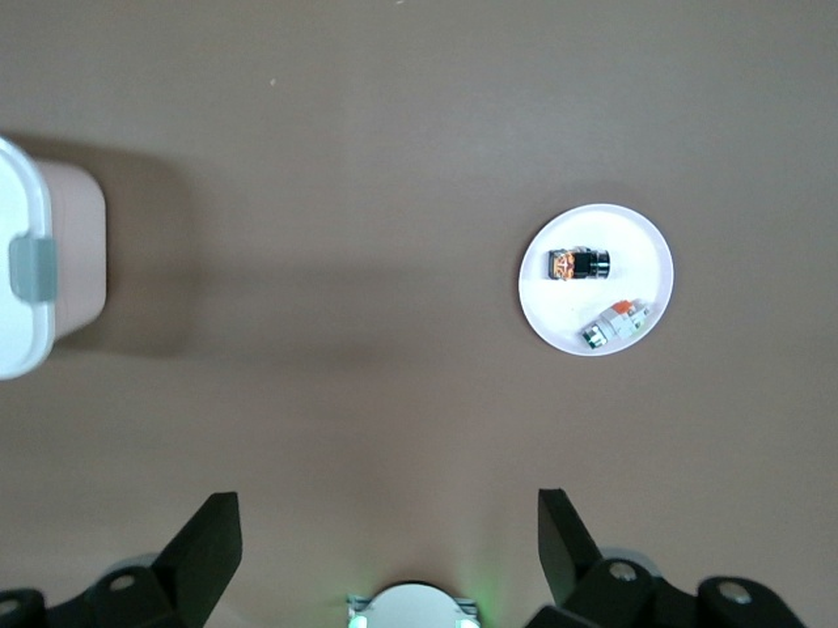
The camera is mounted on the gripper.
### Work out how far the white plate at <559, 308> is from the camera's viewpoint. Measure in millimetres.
629 mm

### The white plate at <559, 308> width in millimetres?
185 mm

